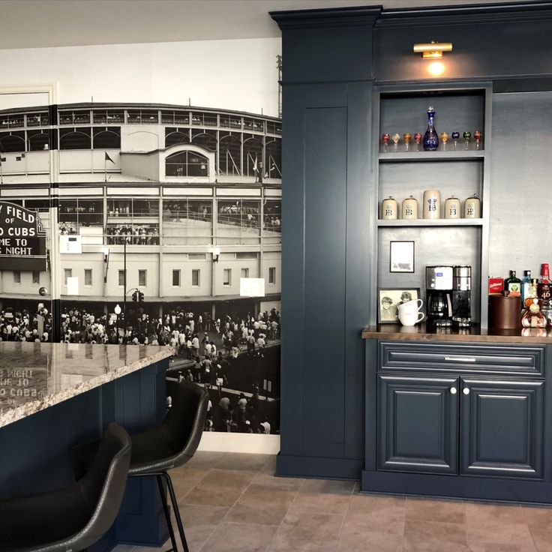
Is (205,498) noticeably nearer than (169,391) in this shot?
No

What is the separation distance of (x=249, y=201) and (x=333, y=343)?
120cm

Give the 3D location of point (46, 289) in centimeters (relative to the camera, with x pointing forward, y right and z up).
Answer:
(496, -173, -10)

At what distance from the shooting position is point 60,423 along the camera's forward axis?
104 inches

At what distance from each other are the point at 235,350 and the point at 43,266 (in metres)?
1.61

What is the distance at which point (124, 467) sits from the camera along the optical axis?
184cm

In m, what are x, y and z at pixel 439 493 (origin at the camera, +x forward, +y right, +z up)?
(3.74, 0.93, -1.24)

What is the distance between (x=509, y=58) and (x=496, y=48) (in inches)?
3.8

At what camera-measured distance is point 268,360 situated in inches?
182

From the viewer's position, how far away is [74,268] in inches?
193

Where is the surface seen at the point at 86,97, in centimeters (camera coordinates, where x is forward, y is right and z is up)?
(483, -139, 131)

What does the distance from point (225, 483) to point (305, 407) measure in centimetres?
67

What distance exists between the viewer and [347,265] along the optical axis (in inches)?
161

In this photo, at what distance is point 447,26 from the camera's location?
4.02 meters

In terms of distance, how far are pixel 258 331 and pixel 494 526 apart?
1989mm

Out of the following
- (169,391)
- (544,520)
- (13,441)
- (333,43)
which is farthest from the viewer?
(333,43)

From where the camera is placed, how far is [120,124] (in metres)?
4.79

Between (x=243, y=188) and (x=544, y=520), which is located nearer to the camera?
(x=544, y=520)

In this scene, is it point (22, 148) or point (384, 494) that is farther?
point (22, 148)

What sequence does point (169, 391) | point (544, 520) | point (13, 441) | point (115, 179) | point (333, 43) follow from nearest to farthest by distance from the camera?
1. point (13, 441)
2. point (169, 391)
3. point (544, 520)
4. point (333, 43)
5. point (115, 179)

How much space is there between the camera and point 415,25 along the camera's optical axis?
4.04 m

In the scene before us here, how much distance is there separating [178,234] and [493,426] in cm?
245

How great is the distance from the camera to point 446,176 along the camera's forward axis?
14.3 feet
